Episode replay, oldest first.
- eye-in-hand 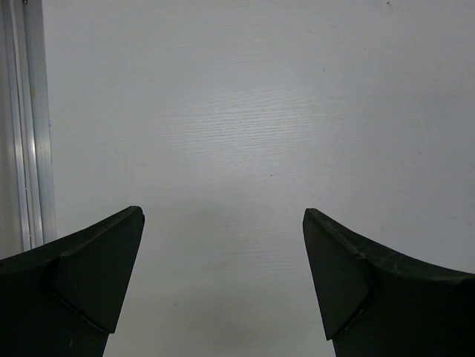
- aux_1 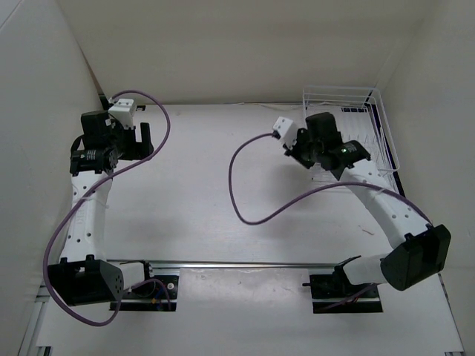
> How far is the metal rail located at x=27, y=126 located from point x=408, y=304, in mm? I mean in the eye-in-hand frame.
491
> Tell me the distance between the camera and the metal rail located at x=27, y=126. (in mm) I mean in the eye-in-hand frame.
410
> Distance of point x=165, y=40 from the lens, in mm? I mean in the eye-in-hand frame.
411
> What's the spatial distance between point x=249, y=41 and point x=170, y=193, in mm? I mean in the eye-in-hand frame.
243
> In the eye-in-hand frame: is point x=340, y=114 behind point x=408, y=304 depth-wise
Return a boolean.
true
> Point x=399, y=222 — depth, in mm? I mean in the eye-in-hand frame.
400
